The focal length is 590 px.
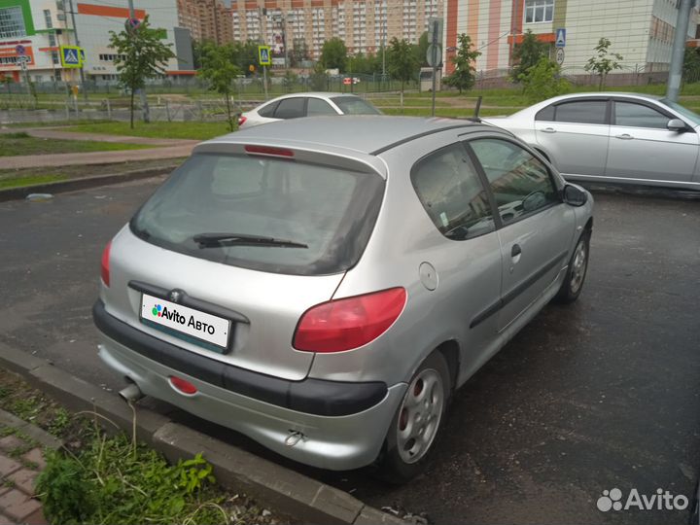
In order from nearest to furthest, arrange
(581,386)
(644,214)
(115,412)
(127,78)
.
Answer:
(115,412)
(581,386)
(644,214)
(127,78)

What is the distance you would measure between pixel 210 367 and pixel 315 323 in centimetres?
55

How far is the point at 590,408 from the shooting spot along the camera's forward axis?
11.2 feet

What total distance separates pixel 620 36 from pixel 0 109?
46.1m

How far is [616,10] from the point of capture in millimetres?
47250

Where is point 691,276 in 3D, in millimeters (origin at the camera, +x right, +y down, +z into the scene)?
(3306, 136, 5691)

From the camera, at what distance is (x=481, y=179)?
11.1ft

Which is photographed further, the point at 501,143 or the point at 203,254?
the point at 501,143

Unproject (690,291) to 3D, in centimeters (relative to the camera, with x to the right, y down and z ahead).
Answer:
(306, 26, 528)

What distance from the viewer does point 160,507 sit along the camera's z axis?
2580 mm

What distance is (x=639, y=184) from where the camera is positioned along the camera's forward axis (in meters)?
9.15

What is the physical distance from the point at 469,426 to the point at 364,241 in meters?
1.39

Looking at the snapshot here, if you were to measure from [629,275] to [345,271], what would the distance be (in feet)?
14.2

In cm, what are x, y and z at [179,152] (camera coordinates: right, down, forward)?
(-416, -269, 1436)

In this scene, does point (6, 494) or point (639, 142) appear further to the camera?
point (639, 142)

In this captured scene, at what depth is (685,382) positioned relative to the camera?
3693 millimetres

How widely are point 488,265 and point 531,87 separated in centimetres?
1394

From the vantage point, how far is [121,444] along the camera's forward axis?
3043 mm

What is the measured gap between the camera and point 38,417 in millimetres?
3332

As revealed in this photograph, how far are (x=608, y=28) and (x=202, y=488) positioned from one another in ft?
177

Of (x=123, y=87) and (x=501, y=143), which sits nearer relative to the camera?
(x=501, y=143)

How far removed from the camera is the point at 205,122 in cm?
2731

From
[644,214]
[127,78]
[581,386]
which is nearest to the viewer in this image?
[581,386]
